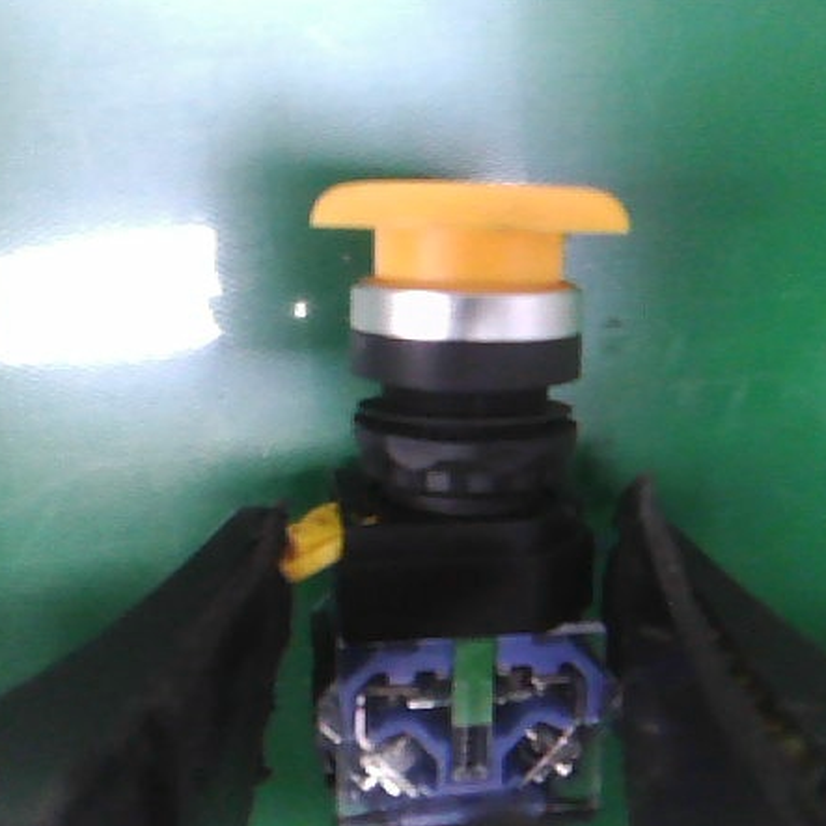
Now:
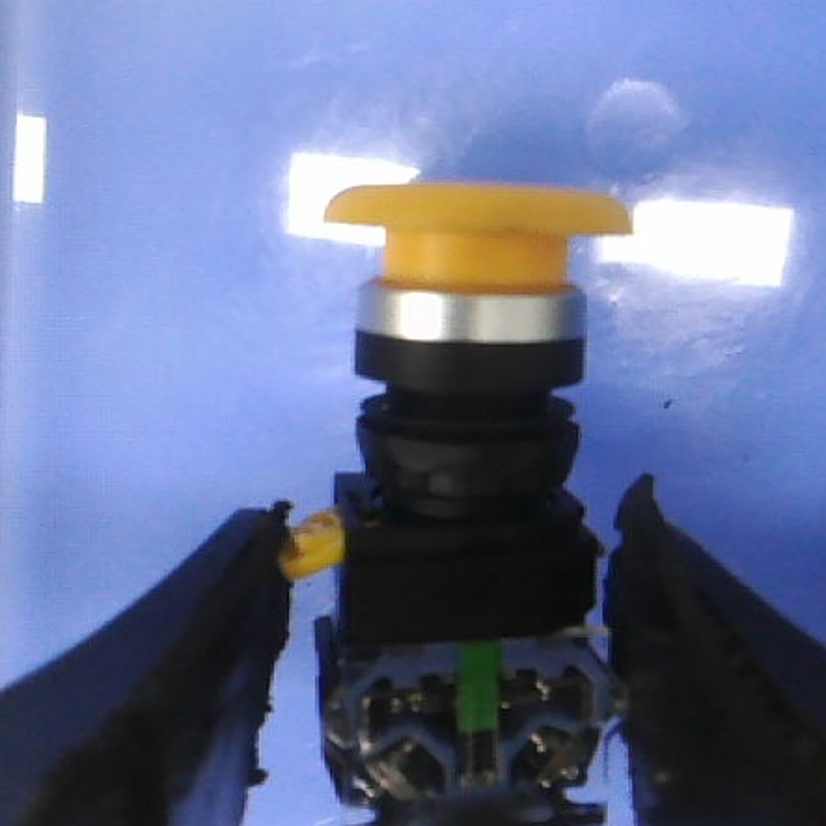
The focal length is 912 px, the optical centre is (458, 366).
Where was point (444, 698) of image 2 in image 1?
moved
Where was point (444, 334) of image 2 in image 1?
moved
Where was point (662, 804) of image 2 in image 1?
on the gripper
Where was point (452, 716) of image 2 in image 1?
moved
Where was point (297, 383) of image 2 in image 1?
out of view
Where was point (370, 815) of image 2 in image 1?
moved
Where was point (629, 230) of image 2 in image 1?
moved
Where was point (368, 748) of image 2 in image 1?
moved
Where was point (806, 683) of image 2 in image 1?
on the gripper
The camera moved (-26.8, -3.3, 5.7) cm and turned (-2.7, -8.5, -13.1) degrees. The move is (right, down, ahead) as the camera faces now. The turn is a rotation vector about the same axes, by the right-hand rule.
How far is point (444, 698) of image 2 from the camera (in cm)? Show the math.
Same point in image 1: it moved, so can't triangulate
Depth ≈ 11.1 cm
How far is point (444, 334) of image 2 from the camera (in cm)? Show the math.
Same point in image 1: it moved, so can't triangulate
Depth ≈ 10.7 cm
